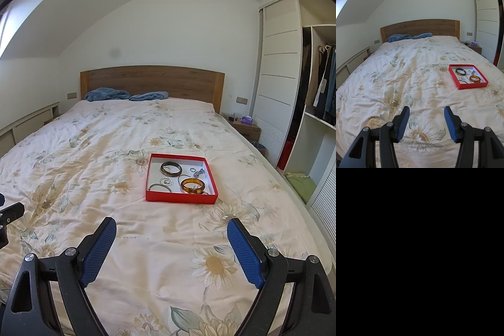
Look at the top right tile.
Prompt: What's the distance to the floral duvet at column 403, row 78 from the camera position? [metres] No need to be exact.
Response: 0.53 metres

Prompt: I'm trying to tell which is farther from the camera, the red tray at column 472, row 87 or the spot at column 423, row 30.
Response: the spot at column 423, row 30

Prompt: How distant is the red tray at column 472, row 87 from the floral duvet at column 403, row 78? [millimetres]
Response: 412 millimetres

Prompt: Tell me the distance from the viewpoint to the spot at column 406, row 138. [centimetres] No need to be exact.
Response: 23 centimetres

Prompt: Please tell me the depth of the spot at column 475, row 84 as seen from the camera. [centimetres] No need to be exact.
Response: 39 centimetres

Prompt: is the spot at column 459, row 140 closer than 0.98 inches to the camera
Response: nope

